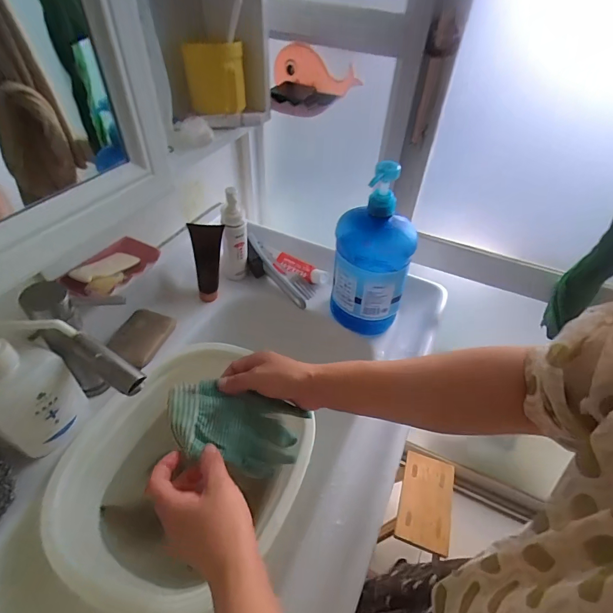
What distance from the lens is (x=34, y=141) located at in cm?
92.2

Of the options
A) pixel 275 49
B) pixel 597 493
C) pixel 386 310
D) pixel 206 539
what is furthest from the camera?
pixel 275 49

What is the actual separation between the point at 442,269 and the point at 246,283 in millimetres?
406

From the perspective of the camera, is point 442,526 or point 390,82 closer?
point 390,82

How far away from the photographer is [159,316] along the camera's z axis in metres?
0.58

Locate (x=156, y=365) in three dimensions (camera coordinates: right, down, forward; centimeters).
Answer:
(-21.7, 8.5, 52.3)

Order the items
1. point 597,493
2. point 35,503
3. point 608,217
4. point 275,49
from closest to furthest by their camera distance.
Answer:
point 597,493
point 35,503
point 275,49
point 608,217

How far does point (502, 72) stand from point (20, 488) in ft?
2.78

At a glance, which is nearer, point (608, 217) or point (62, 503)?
point (62, 503)

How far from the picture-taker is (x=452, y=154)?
0.66 m

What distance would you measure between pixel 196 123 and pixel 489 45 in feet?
1.41

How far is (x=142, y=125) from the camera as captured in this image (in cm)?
36.2

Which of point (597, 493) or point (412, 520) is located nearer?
point (597, 493)

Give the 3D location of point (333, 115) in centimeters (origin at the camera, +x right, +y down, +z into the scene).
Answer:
(4.9, -34.5, 65.2)

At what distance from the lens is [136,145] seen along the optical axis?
36.2 centimetres

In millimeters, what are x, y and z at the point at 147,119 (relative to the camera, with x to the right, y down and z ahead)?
(-160, -189, 366)

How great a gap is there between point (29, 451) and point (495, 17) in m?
0.80

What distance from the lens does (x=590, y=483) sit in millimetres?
232

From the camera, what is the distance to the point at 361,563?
360 mm

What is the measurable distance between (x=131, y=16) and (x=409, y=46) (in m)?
0.57

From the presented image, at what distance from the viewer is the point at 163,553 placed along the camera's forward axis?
451 millimetres

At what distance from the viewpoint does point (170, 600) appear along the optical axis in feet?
1.19

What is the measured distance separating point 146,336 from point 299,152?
0.48m
